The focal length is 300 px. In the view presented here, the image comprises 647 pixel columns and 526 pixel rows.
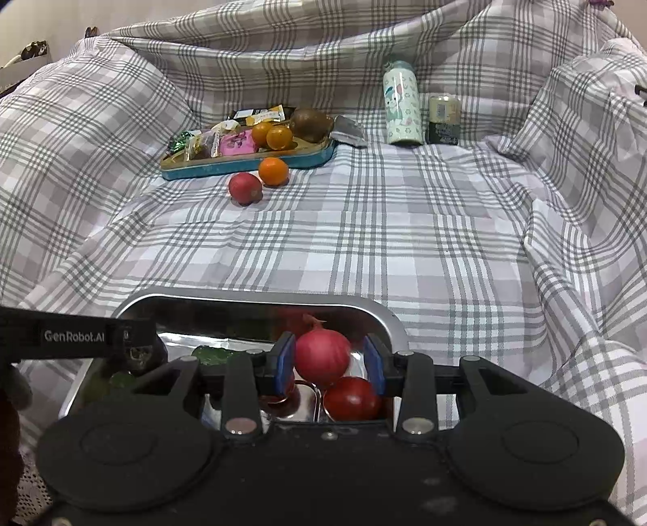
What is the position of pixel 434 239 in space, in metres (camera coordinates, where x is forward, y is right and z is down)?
(0.287, 0.103, -0.025)

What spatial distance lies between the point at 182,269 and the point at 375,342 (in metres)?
0.230

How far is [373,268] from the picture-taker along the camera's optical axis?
26.4cm

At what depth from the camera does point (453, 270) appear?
0.254m

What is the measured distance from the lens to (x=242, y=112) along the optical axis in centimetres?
55.6

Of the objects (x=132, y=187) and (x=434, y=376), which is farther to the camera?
(x=132, y=187)

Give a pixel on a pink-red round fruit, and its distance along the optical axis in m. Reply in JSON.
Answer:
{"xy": [322, 356], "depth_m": 0.124}

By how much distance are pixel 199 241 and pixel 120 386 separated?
0.186 m

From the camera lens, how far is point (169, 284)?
0.260 metres

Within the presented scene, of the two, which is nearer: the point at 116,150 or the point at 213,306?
the point at 213,306

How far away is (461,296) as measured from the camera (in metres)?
0.232

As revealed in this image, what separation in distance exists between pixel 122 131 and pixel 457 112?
1.966 feet

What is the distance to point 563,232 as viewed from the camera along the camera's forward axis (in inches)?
10.48

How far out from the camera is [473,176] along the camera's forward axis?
1.280 feet

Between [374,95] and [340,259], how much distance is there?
424 millimetres

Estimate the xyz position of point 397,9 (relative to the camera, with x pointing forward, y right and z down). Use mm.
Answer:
(396, 122, -468)

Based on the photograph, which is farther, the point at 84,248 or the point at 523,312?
the point at 84,248

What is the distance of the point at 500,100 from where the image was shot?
1.357 feet
